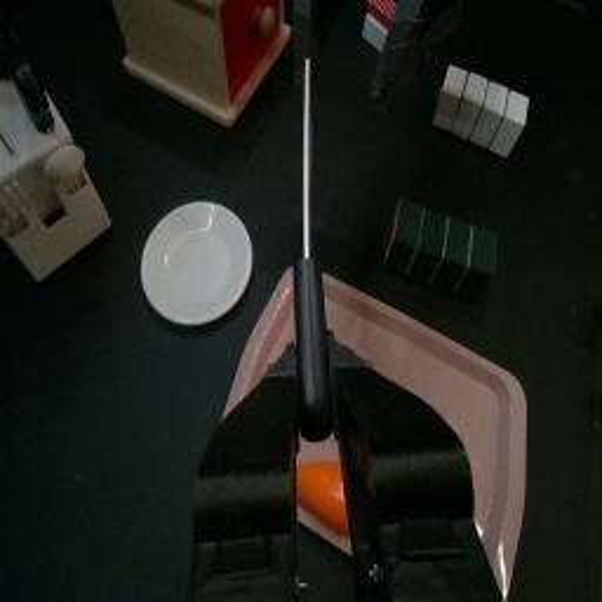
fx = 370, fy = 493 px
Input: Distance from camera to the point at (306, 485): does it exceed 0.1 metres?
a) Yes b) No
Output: a) Yes
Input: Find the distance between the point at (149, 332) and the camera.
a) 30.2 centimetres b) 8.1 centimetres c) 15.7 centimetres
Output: a) 30.2 centimetres
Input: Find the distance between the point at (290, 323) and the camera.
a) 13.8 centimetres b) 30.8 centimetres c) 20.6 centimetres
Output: b) 30.8 centimetres
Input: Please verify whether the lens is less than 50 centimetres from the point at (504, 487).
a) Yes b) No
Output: a) Yes
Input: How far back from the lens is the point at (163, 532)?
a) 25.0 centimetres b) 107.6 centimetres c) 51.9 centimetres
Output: a) 25.0 centimetres
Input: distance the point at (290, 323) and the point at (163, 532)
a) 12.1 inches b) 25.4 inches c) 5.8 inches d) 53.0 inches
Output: c) 5.8 inches
